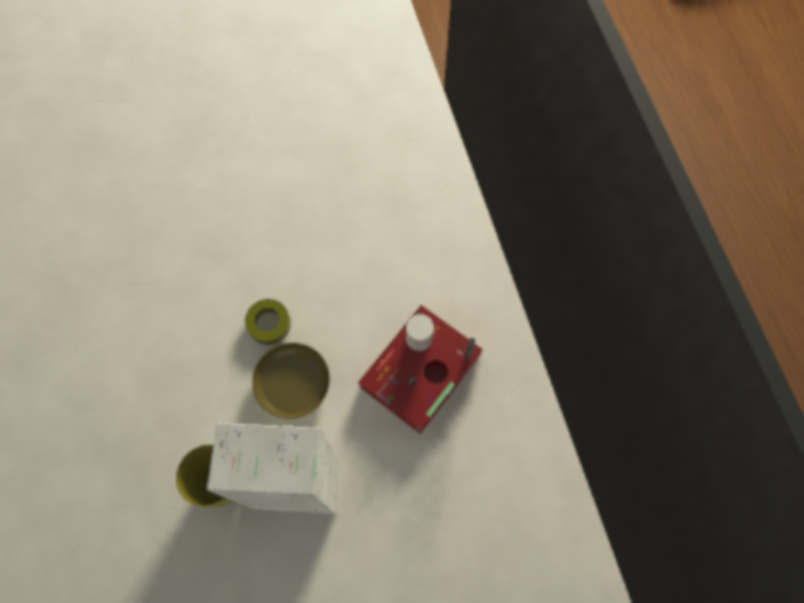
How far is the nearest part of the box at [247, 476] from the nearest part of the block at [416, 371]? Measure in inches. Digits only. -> 3
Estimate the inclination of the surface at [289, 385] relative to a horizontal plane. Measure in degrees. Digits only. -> 0
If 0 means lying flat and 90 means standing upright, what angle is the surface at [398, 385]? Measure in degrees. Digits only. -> 0
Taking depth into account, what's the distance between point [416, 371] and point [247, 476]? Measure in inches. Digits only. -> 11
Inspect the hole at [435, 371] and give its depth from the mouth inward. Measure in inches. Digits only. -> 1
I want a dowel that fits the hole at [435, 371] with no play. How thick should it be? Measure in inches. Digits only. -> 1
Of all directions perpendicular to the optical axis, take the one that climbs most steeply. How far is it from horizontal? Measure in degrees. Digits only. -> 20
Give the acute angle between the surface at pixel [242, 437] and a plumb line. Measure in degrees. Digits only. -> 90
